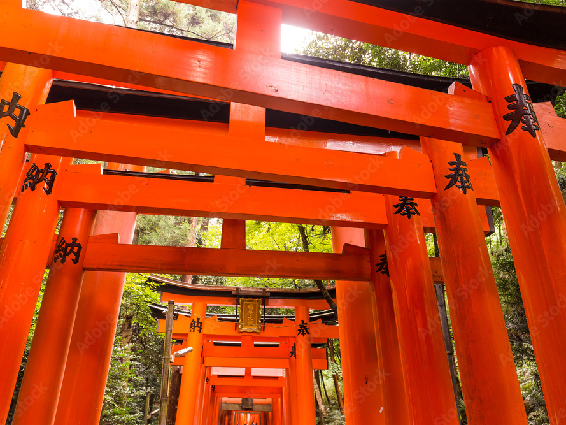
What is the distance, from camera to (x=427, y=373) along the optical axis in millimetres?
3729

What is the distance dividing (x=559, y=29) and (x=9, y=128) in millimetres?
4934

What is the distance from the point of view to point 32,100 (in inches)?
134

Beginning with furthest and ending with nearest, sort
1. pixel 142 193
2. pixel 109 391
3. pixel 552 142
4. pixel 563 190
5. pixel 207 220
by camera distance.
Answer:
pixel 207 220, pixel 109 391, pixel 563 190, pixel 142 193, pixel 552 142

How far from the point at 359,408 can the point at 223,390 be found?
12636 millimetres

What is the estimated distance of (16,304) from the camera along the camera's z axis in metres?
3.70

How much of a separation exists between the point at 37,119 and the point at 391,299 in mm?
4397

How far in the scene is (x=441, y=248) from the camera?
375 centimetres

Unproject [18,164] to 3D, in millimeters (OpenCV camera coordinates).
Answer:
(-2162, -390, 3154)

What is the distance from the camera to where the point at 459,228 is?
12.1ft

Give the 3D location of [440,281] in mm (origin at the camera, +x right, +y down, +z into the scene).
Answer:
(2290, 998, 5748)

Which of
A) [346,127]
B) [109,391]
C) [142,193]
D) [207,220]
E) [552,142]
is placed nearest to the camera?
[552,142]

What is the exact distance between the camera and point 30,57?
102 inches

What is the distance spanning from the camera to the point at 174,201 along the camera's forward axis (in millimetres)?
4493

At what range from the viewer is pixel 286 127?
5.67 meters

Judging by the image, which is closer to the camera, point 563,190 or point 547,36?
point 547,36

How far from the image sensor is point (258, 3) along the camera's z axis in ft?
12.0

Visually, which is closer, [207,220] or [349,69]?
[349,69]

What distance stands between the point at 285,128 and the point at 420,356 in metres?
3.45

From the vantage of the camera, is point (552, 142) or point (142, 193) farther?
point (142, 193)

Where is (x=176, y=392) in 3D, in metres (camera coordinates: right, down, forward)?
(-4.26, 7.21, 15.61)

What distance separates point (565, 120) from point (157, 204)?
4.20 metres

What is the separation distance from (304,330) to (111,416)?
5.70 meters
